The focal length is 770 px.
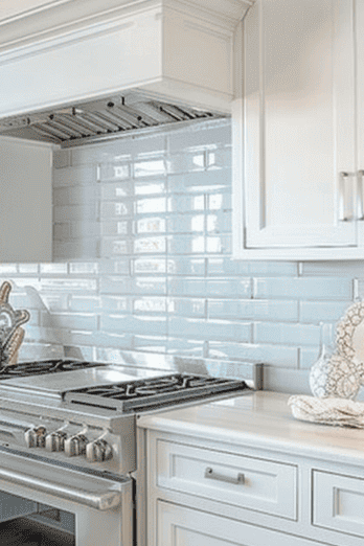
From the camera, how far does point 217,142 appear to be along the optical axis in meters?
2.81

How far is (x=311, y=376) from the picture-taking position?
238 centimetres

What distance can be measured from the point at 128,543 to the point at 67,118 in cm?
154

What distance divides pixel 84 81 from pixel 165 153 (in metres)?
0.63

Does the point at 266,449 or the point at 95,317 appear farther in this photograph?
the point at 95,317

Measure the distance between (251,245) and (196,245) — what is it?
1.72 feet

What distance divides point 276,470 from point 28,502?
0.92 meters

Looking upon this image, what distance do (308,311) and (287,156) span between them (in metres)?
0.55

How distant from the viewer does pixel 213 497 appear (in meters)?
2.03

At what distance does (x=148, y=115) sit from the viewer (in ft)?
9.08

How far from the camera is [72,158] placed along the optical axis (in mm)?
3311

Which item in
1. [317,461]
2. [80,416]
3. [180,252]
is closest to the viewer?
[317,461]

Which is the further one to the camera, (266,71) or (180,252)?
(180,252)

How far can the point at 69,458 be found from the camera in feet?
7.47

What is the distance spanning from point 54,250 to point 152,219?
0.57 meters

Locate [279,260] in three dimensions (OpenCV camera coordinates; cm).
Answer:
(31, -4, 249)

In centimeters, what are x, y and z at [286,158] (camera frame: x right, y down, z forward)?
(30, -33, 231)

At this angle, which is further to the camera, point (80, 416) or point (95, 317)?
point (95, 317)

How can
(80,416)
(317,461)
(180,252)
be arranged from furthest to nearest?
(180,252)
(80,416)
(317,461)

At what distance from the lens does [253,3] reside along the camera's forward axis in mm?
2387

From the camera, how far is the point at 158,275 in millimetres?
3005

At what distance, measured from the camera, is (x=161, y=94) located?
2.31m

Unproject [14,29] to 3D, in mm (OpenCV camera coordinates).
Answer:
(-553, -797, 2551)
